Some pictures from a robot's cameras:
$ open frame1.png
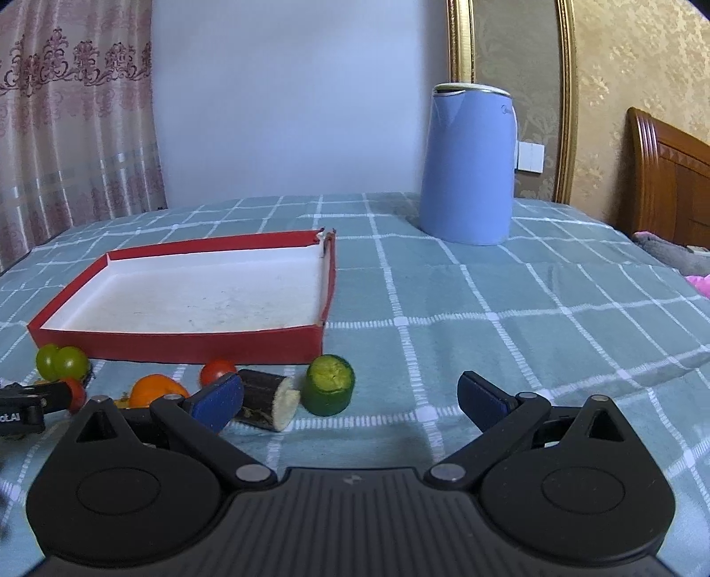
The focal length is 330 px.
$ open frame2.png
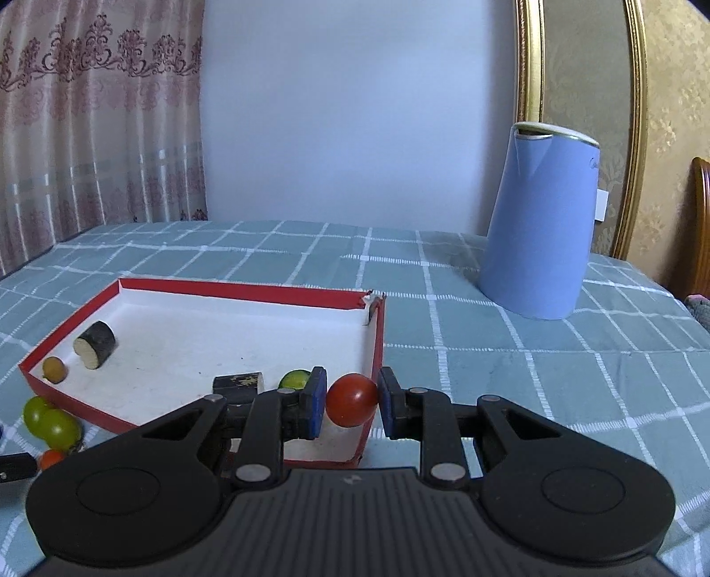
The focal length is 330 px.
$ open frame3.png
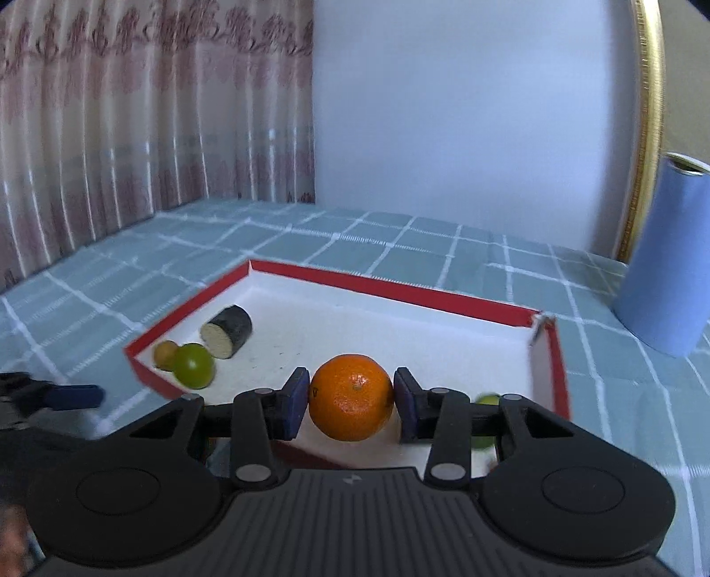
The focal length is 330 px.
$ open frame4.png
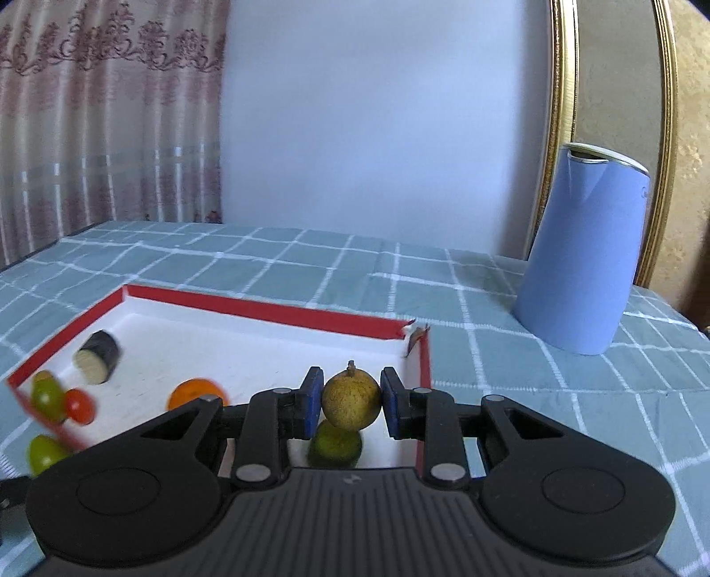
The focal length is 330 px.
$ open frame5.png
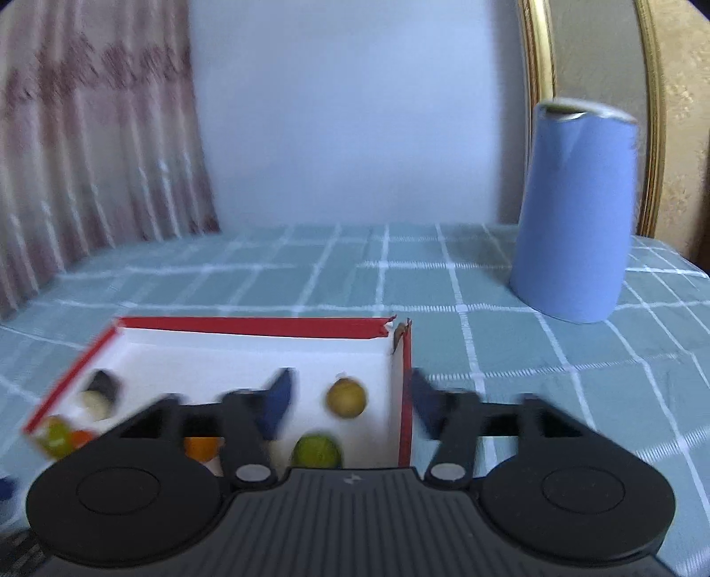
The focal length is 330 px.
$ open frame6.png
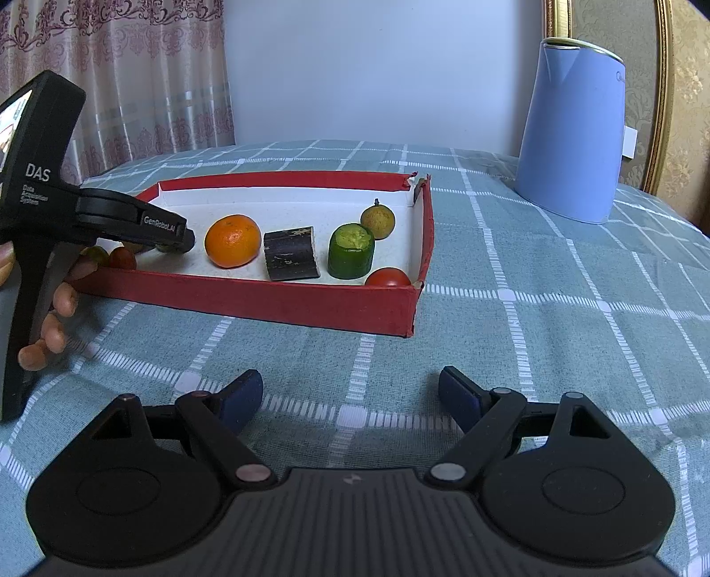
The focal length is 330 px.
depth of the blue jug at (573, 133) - 11.3 inches
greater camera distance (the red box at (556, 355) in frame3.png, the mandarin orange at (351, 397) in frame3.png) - The red box
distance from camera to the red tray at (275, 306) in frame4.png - 11.5 inches
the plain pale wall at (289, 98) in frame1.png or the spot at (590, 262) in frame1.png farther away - The plain pale wall at (289, 98) in frame1.png
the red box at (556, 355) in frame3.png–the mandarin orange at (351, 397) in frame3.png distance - 7.5 inches
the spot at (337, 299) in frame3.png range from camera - 13.1 inches
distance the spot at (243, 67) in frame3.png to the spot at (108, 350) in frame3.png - 46.1 inches
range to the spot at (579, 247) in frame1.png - 17.4 inches
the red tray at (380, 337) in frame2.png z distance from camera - 10.4 inches
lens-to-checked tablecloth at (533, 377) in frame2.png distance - 10.3 inches
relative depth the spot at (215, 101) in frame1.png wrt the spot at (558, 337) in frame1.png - 30.9 inches
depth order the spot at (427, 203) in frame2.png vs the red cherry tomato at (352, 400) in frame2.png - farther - The spot at (427, 203) in frame2.png
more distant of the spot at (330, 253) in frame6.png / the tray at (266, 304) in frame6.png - The spot at (330, 253) in frame6.png
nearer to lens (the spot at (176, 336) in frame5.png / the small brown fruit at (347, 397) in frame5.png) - The small brown fruit at (347, 397) in frame5.png
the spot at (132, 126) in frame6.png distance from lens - 33.1 inches
